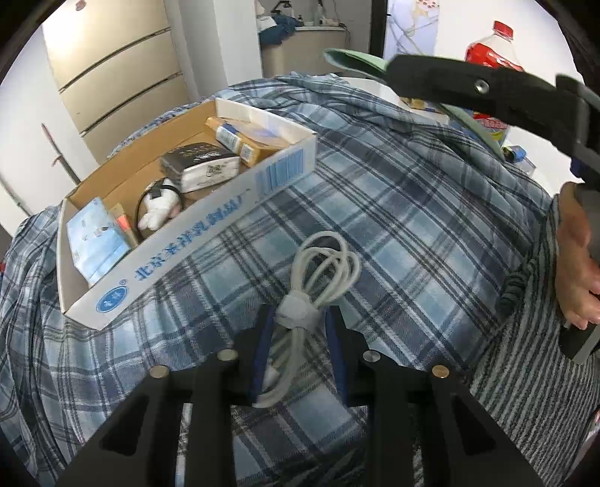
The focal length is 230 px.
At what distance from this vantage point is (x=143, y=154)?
220 mm

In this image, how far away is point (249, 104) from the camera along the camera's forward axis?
27.6 centimetres

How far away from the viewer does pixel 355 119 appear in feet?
0.830

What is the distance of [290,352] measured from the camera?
0.118 metres

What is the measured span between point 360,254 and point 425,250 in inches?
2.06

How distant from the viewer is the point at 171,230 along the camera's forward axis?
12.9 centimetres

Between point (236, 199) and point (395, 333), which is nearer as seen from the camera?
point (395, 333)

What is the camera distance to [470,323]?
123 millimetres

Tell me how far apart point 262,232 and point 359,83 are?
0.423 m

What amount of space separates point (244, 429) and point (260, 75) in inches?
58.94

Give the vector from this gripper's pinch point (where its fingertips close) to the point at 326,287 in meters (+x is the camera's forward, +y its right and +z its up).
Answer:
(0.006, 0.016, 0.014)

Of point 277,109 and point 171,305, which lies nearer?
point 171,305

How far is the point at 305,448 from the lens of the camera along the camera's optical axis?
0.298 feet

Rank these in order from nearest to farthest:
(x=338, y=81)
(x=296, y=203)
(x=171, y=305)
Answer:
(x=171, y=305) < (x=296, y=203) < (x=338, y=81)

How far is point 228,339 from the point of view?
0.128 metres

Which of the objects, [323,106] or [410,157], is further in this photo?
[323,106]

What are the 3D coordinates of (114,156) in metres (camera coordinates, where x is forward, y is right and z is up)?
(0.191, -0.223, 0.116)

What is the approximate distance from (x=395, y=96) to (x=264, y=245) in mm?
396

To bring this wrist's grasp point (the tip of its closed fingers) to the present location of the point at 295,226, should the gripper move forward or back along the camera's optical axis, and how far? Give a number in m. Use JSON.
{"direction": "forward", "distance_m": 0.041}

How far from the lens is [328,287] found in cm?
13.6

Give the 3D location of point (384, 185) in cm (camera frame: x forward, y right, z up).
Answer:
(19.3, 7.7, 6.1)

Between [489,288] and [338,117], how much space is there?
252 mm

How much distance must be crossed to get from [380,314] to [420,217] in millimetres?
93

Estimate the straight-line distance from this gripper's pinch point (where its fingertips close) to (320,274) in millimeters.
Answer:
30

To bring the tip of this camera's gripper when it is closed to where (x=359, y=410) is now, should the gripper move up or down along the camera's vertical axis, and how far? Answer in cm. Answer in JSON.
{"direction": "down", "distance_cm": 5.3}

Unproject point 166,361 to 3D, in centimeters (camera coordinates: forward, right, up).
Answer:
(11.7, -8.5, -6.9)

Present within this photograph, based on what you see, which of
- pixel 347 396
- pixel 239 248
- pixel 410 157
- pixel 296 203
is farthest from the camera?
pixel 410 157
